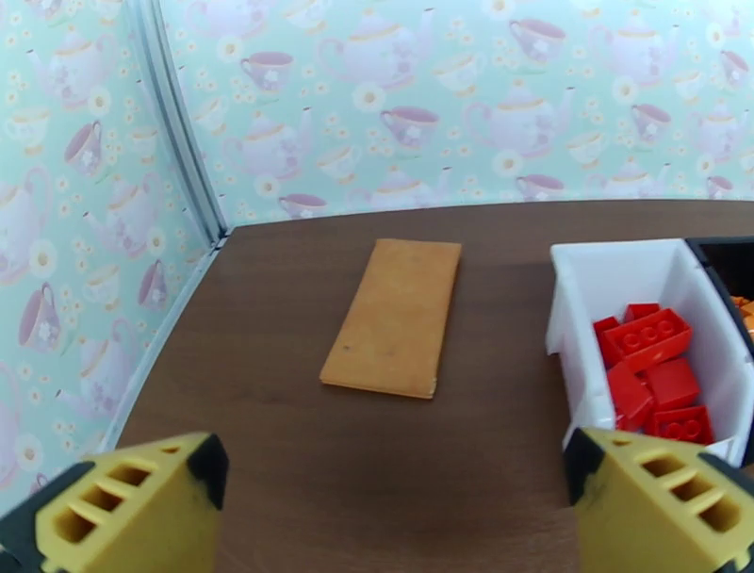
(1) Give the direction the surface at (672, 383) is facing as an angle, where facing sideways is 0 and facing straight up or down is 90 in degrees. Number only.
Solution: 86
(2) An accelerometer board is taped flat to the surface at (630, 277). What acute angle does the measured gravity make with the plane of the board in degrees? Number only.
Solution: 5
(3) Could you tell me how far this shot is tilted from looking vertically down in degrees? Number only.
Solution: 49
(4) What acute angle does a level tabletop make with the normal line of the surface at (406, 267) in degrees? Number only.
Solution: 86
